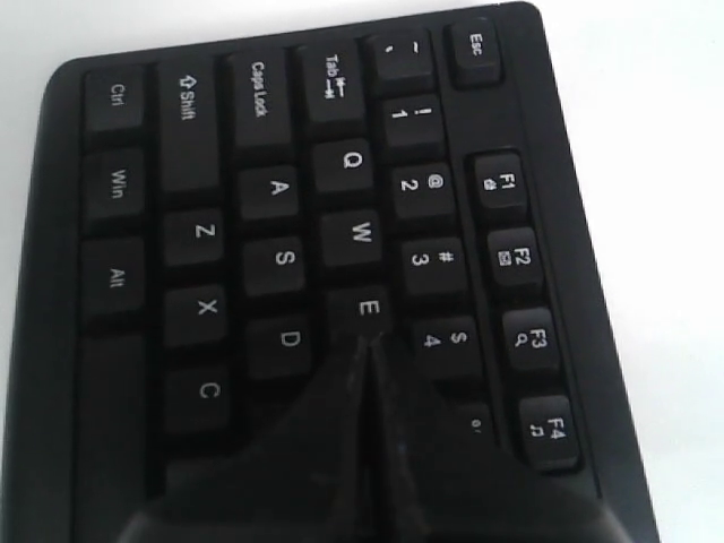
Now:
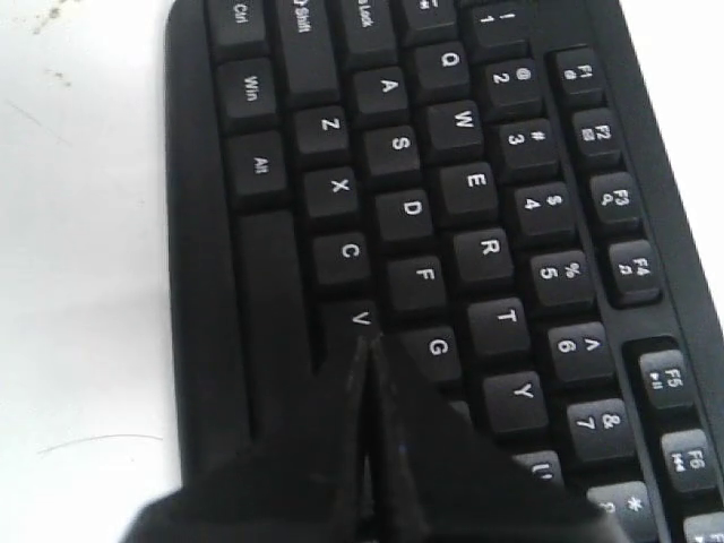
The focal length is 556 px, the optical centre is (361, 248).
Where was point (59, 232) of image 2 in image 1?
out of view
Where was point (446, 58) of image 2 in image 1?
[348, 158]
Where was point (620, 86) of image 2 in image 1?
[550, 199]
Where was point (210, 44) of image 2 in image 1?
[82, 127]
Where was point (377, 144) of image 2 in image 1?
[257, 257]
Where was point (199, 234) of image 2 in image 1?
[39, 357]
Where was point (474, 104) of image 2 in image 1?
[375, 214]
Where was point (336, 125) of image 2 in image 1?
[212, 231]
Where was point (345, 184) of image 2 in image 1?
[213, 306]
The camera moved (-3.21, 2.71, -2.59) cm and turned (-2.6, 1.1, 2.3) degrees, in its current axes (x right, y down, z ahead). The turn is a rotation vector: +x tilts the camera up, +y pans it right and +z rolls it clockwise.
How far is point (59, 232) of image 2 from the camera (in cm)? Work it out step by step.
Match in image 1: out of view, so can't triangulate
Depth by eye ≈ 17.5 cm
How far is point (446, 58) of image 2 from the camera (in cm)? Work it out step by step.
Match in image 1: (348, 158)
Lens distortion: small
Without the rotation = (348, 158) rotated by (2.6, -1.1, -2.3) degrees = (333, 133)
Shift in x = 333 − 446 = -113 px
Pixels from centre = 333 − 361 = -28 px
Depth = (focal length × move right − pixels from centre × move ahead) / shift = (556 × (-3.21) − (-28) × (-2.59)) / (-113) = (-1784.76 − 72.52) / (-113) = -1857.28 / (-113) = 16.4 cm
